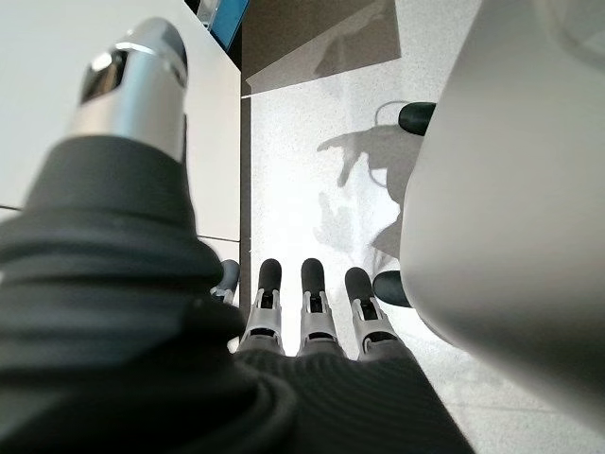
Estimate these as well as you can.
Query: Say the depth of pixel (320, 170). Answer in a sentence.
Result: The scene depth at pixel (320, 170) is 72 cm.
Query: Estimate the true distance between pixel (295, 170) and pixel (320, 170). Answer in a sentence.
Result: Taking depth into account, pixel (295, 170) and pixel (320, 170) are 6 cm apart.
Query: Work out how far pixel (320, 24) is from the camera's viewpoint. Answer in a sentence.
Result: Pixel (320, 24) is at a depth of 80 cm.
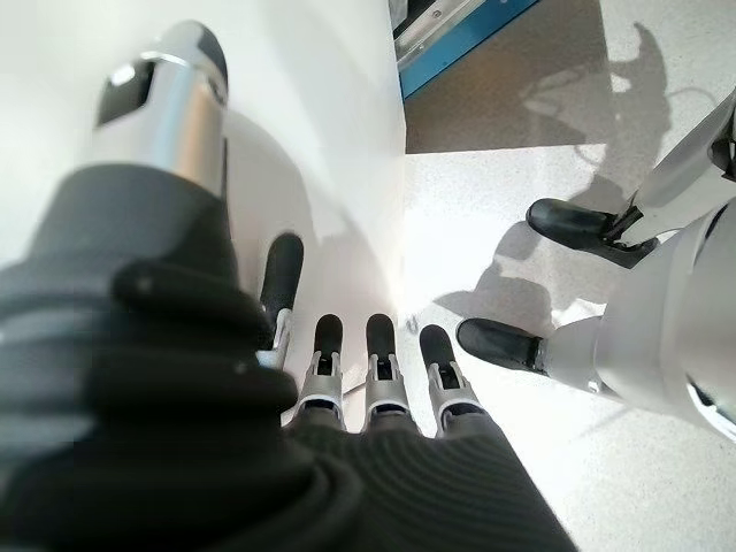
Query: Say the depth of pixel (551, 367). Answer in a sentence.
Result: The scene depth at pixel (551, 367) is 50 cm.
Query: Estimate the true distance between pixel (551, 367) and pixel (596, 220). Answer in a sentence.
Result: Taking depth into account, pixel (551, 367) and pixel (596, 220) are 26 cm apart.
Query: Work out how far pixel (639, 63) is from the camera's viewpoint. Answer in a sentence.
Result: Pixel (639, 63) is at a depth of 70 cm.
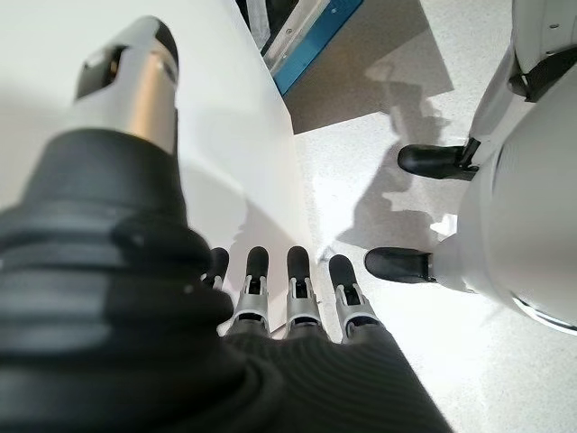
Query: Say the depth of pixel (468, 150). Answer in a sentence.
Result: The scene depth at pixel (468, 150) is 54 cm.
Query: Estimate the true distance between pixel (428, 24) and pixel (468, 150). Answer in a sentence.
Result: Taking depth into account, pixel (428, 24) and pixel (468, 150) are 40 cm apart.
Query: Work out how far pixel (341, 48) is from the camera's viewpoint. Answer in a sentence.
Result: Pixel (341, 48) is at a depth of 78 cm.
